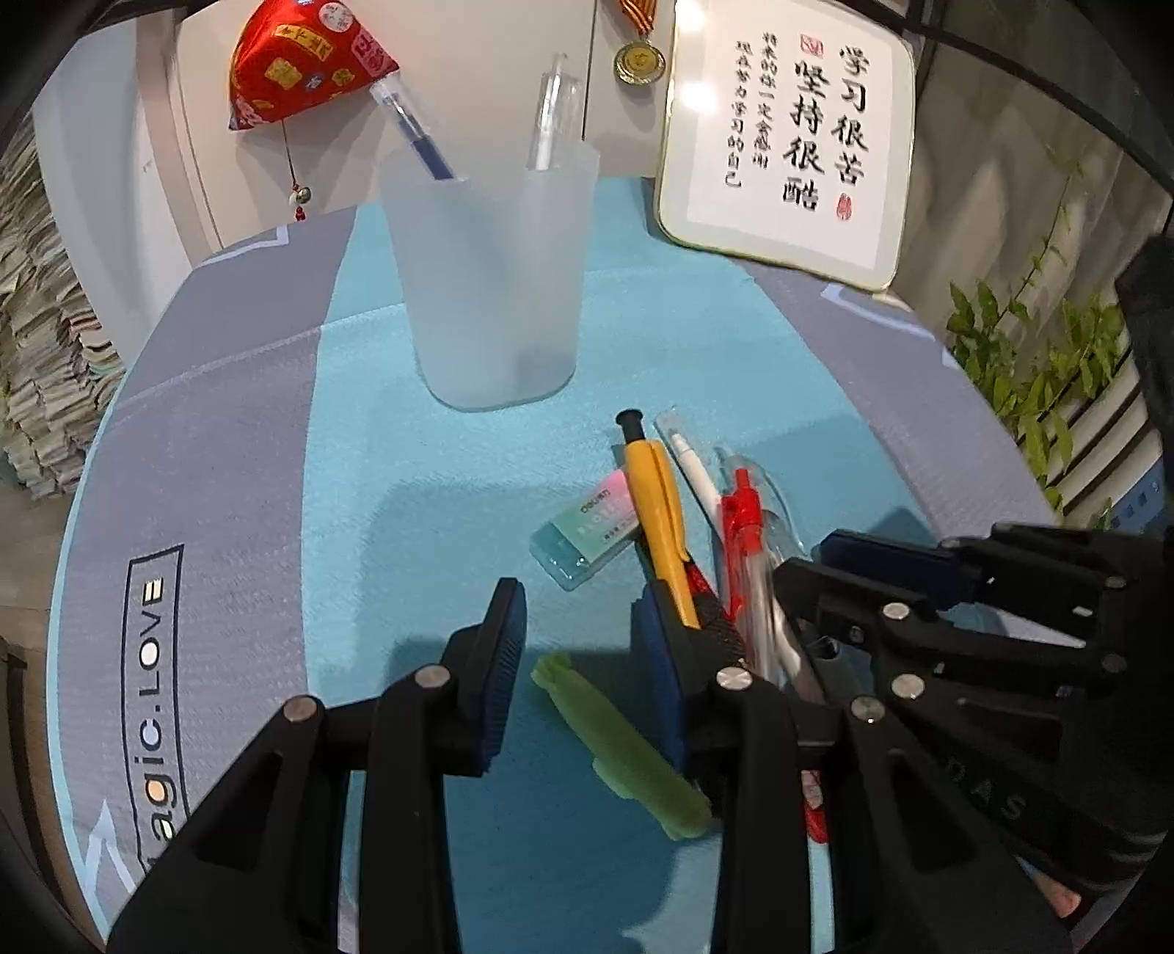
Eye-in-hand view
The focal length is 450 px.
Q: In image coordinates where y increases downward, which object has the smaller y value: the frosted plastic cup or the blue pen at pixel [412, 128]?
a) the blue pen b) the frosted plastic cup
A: a) the blue pen
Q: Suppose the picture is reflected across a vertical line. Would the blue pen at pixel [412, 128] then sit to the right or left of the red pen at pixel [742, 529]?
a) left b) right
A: b) right
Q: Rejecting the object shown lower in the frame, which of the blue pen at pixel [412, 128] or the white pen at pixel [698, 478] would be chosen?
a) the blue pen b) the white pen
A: a) the blue pen
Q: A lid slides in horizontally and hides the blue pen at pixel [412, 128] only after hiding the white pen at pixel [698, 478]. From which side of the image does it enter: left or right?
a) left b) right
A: b) right
